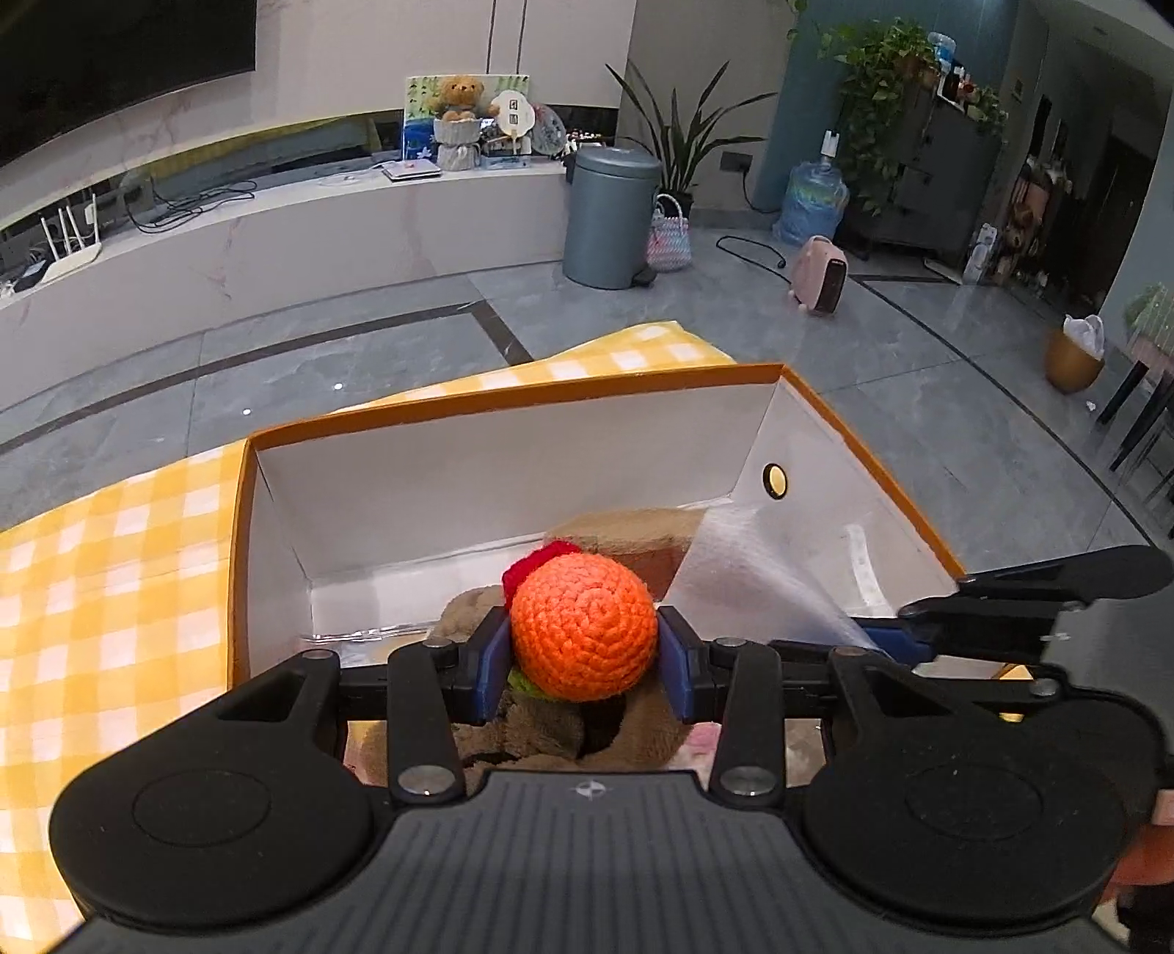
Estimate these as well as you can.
**Question:** Would cropping away the left half of this picture keep the part of the yellow checked cloth near 156,607 in view?
**Answer:** no

**Question:** If I pad the canvas so the yellow checked cloth near 156,607 ends up centred, which side needs no padding, left or right?
**Answer:** right

